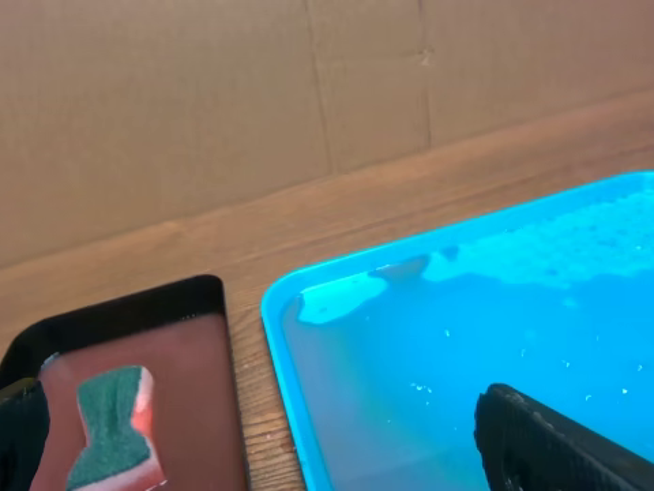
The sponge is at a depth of 251 mm.
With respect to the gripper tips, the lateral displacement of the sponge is 82 mm to the left.
